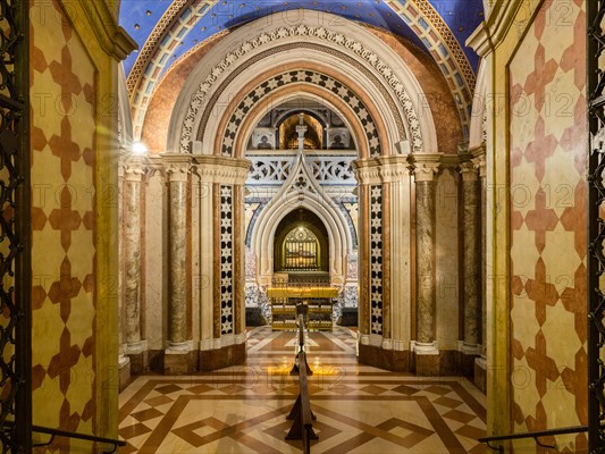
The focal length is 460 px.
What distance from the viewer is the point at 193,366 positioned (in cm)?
777

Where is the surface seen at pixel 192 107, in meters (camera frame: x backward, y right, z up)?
(-7.76, -1.84, 2.00)

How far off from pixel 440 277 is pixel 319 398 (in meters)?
2.82

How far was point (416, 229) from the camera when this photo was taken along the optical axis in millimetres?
7792

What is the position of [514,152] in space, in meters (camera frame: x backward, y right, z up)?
(-3.03, 1.38, 0.48)

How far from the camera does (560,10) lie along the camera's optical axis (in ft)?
8.05

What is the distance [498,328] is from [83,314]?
272cm

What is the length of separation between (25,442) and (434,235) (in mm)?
6709

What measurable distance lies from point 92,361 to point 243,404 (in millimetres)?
3665

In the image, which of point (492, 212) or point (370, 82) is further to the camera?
point (370, 82)

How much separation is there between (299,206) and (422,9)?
27.0 feet

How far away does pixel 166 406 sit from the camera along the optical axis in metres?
6.24

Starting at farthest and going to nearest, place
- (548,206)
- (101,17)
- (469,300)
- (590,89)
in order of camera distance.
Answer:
(469,300), (101,17), (548,206), (590,89)

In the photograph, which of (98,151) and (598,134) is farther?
(98,151)

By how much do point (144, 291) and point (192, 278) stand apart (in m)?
0.80

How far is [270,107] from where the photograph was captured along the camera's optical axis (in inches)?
359

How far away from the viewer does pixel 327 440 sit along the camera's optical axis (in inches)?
205

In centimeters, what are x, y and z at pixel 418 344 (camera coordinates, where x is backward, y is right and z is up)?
(-765, 191, -194)

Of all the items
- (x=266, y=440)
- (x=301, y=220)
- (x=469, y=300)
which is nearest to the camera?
(x=266, y=440)

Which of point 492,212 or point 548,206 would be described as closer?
point 548,206

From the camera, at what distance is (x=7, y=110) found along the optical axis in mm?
2125

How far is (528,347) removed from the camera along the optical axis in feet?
9.18

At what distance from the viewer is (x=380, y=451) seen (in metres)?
4.97
